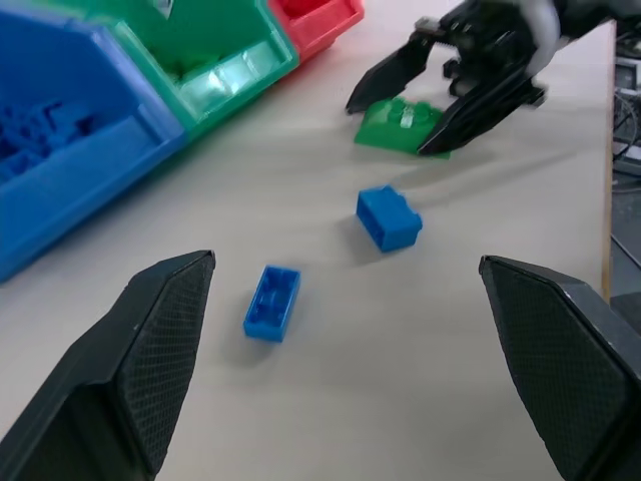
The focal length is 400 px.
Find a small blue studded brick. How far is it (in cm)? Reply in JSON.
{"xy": [393, 224], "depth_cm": 19.4}
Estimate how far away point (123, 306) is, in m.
0.069
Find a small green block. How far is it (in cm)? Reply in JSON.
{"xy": [397, 124], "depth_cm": 25.4}
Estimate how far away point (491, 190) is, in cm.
22.7
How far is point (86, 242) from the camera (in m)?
0.205
